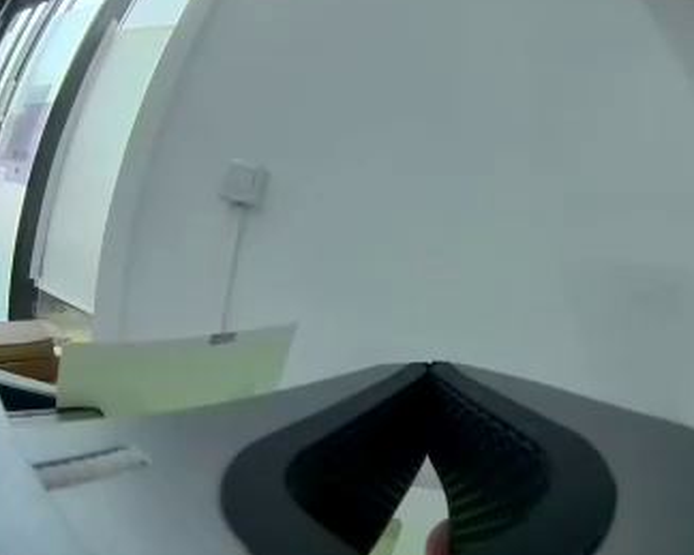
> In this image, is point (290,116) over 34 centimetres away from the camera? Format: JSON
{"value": true}
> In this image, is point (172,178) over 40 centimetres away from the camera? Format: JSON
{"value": true}
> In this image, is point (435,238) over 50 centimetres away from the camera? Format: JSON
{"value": true}
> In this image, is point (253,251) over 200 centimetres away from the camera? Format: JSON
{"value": false}
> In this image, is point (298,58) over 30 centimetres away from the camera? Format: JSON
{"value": true}
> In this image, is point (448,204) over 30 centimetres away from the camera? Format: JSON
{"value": true}
